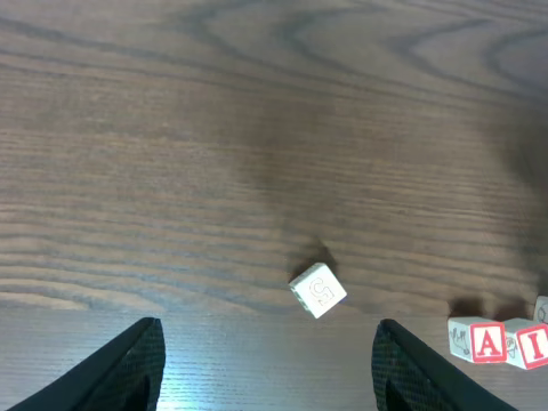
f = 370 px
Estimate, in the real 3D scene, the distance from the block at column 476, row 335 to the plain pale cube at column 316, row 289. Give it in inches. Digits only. 5.3
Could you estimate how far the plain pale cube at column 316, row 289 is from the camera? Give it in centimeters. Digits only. 28.1
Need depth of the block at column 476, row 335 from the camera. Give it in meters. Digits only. 0.290
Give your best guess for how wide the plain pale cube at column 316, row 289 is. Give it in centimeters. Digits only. 3.2
